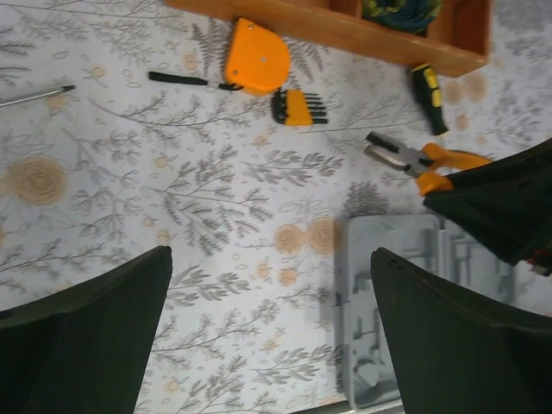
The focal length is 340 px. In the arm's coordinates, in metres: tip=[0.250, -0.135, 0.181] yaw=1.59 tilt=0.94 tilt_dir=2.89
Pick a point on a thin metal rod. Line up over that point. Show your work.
Thin metal rod: at (35, 95)
Where the gripper would land: (209, 233)
Error right in the image ≈ -0.137 m
Error up in the image ≈ 0.111 m
Image right, in the arm's axes = (cos(yaw), sin(yaw)) = (cos(1.59), sin(1.59)) = (-0.019, 1.000)
Image up, in the arm's axes = (-sin(yaw), cos(yaw)) = (-1.000, -0.019)
Move = error right × image right + error up × image up = -0.137 × (-0.019, 1.000) + 0.111 × (-1.000, -0.019) = (-0.108, -0.139) m
New position = tip + move = (0.250, -0.135) + (-0.108, -0.139) = (0.142, -0.274) m
Length of the move = √((-0.108)² + (-0.139)²) = 0.176 m
Already lined up (within 0.02 m)? 0.176 ≥ 0.02, so no
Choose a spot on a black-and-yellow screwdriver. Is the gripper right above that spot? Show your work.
Black-and-yellow screwdriver: at (428, 95)
Where the gripper would land: (209, 233)
Error right in the image ≈ 0.240 m
Error up in the image ≈ 0.152 m
Image right, in the arm's axes = (cos(yaw), sin(yaw)) = (cos(1.59), sin(1.59)) = (-0.019, 1.000)
Image up, in the arm's axes = (-sin(yaw), cos(yaw)) = (-1.000, -0.019)
Move = error right × image right + error up × image up = 0.240 × (-0.019, 1.000) + 0.152 × (-1.000, -0.019) = (-0.157, 0.237) m
New position = tip + move = (0.250, -0.135) + (-0.157, 0.237) = (0.093, 0.102) m
Length of the move = √((-0.157)² + 0.237²) = 0.284 m
Lined up (within 0.02 m)? 0.284 ≥ 0.02, so no
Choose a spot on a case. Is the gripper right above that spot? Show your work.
Case: at (364, 310)
Where the gripper would land: (209, 233)
Error right in the image ≈ 0.163 m
Error up in the image ≈ -0.085 m
Image right, in the arm's axes = (cos(yaw), sin(yaw)) = (cos(1.59), sin(1.59)) = (-0.019, 1.000)
Image up, in the arm's axes = (-sin(yaw), cos(yaw)) = (-1.000, -0.019)
Move = error right × image right + error up × image up = 0.163 × (-0.019, 1.000) + (-0.085) × (-1.000, -0.019) = (0.082, 0.165) m
New position = tip + move = (0.250, -0.135) + (0.082, 0.165) = (0.332, 0.030) m
Length of the move = √(0.082² + 0.165²) = 0.184 m
Lined up (within 0.02 m)? 0.184 ≥ 0.02, so no
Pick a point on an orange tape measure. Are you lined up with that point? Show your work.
Orange tape measure: at (256, 59)
Where the gripper would land: (209, 233)
Error right in the image ≈ 0.038 m
Error up in the image ≈ 0.159 m
Image right, in the arm's axes = (cos(yaw), sin(yaw)) = (cos(1.59), sin(1.59)) = (-0.019, 1.000)
Image up, in the arm's axes = (-sin(yaw), cos(yaw)) = (-1.000, -0.019)
Move = error right × image right + error up × image up = 0.038 × (-0.019, 1.000) + 0.159 × (-1.000, -0.019) = (-0.160, 0.035) m
New position = tip + move = (0.250, -0.135) + (-0.160, 0.035) = (0.090, -0.100) m
Length of the move = √((-0.160)² + 0.035²) = 0.164 m
Lined up (within 0.02 m)? 0.164 ≥ 0.02, so no
